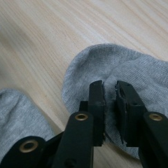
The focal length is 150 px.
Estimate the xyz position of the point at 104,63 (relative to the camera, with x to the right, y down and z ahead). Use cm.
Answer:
(1.6, -1.6, 11.7)

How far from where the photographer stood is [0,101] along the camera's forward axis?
116 millimetres

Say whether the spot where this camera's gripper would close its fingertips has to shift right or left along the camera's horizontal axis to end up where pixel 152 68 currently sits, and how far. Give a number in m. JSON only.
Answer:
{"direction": "right", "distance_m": 0.031}

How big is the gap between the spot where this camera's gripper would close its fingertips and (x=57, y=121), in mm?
43

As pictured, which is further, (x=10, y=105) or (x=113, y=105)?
(x=10, y=105)

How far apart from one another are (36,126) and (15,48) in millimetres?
73

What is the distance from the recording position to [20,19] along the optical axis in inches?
6.02

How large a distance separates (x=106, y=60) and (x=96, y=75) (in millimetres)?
14

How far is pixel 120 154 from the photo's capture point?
0.339ft

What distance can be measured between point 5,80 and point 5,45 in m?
0.03

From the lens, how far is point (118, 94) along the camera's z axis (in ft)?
0.27

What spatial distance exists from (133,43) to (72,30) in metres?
0.06

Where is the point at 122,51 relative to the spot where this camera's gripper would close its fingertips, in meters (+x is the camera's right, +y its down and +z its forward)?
(0.012, -0.032, 0.006)

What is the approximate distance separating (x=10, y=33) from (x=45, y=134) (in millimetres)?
100

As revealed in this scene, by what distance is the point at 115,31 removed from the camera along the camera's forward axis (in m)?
0.14

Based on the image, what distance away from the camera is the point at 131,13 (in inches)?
5.86

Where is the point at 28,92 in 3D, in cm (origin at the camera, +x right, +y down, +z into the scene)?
(-4.4, 0.7, 12.4)

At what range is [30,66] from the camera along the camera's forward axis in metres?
0.13

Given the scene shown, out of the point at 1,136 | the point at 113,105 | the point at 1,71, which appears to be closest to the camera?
the point at 113,105

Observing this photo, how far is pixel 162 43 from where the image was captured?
0.13 m

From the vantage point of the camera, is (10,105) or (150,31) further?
(150,31)

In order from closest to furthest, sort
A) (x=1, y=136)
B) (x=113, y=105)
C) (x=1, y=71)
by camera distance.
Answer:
(x=113, y=105)
(x=1, y=136)
(x=1, y=71)

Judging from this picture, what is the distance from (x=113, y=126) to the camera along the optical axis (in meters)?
0.08

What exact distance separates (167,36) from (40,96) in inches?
4.94

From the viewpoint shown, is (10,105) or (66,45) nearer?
(10,105)

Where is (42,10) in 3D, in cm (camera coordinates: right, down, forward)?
(-4.1, -7.4, 15.6)

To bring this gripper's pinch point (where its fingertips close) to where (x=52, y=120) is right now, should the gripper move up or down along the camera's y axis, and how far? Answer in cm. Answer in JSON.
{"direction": "down", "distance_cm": 2.1}
